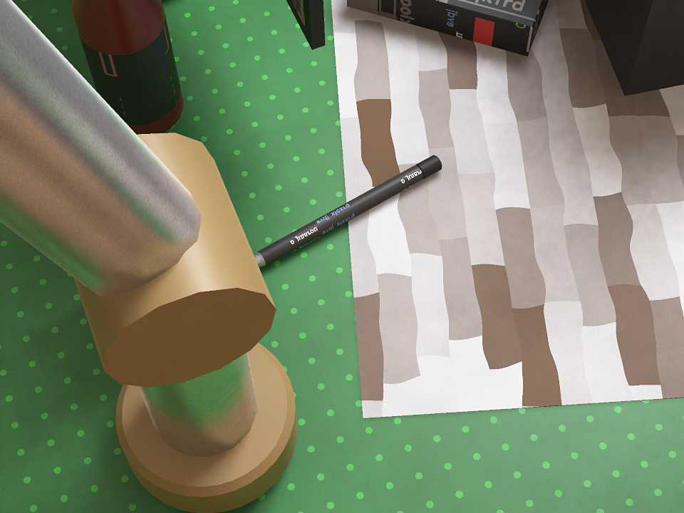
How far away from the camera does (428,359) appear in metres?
0.705

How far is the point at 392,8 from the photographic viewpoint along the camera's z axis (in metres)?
0.817

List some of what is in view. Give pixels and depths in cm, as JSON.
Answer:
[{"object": "pen", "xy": [348, 211], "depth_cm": 74.3}]

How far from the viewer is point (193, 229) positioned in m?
0.483

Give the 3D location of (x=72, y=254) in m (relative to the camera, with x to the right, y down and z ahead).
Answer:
(-0.095, -0.001, 0.441)

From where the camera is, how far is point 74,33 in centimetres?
82.7

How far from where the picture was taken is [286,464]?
66.9 centimetres

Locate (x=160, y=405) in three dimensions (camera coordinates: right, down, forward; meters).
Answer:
(-0.086, 0.071, 0.592)

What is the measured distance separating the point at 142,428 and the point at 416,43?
0.321 meters

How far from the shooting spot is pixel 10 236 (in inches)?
29.54

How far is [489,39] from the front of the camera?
808 millimetres

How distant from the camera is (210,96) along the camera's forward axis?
2.622ft

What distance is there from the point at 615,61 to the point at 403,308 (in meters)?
0.221

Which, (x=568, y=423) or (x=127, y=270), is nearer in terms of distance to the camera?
(x=127, y=270)

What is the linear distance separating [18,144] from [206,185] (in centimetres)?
13.6

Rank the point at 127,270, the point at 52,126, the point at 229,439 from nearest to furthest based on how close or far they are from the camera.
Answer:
the point at 52,126 → the point at 127,270 → the point at 229,439

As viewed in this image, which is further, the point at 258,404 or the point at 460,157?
the point at 460,157

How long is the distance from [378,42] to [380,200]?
12.6 cm
